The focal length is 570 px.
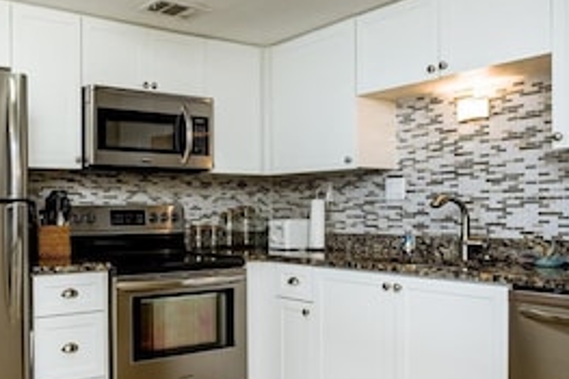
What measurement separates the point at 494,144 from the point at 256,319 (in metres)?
1.40

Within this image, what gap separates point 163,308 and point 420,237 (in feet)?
4.50

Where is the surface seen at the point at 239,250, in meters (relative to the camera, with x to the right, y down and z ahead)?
(-0.31, 0.38, 3.62)

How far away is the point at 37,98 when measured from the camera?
104 inches

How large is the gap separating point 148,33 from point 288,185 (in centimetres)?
141

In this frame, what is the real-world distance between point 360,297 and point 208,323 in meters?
0.73

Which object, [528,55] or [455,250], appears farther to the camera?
[455,250]

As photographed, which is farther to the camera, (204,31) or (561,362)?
(204,31)

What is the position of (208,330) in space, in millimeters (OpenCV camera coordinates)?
(-389, 698, 2806)

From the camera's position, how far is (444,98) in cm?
316

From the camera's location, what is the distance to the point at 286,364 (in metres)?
2.97

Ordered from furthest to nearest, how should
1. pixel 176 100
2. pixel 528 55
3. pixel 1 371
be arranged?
pixel 176 100
pixel 528 55
pixel 1 371

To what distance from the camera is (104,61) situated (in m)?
2.91

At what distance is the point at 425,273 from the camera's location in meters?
2.43

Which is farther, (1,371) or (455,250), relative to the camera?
(455,250)

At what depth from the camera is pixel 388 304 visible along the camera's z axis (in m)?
2.56

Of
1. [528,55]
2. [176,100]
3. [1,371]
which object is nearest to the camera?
[1,371]

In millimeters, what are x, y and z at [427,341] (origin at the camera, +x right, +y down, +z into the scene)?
(521, 599, 2431)

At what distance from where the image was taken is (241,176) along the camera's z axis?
147 inches

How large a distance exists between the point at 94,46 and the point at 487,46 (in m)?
1.80

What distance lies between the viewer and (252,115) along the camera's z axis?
358 cm

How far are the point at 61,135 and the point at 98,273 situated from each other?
2.48ft

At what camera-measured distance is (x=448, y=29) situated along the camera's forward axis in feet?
9.20
